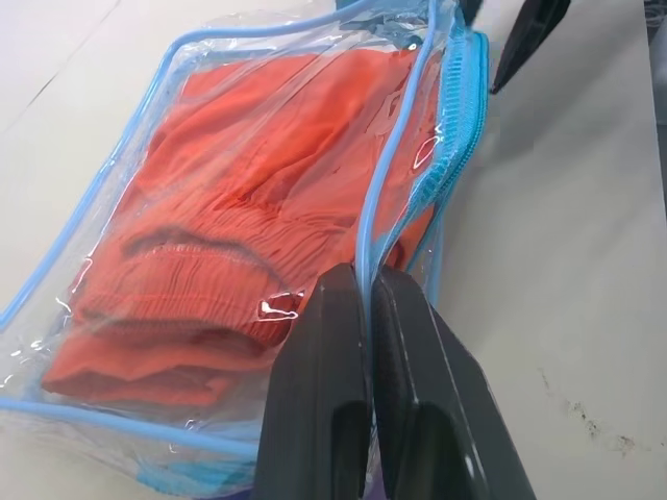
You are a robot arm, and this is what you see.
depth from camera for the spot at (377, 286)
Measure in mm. I'd estimate 82mm.
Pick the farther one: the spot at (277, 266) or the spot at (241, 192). I think the spot at (241, 192).
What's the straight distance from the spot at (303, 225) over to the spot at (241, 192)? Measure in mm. Best guess: 32mm.
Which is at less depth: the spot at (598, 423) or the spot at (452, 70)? The spot at (452, 70) sits closer.
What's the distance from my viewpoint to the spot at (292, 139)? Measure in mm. Estimated at 153mm.
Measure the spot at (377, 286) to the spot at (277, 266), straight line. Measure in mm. I get 43mm.
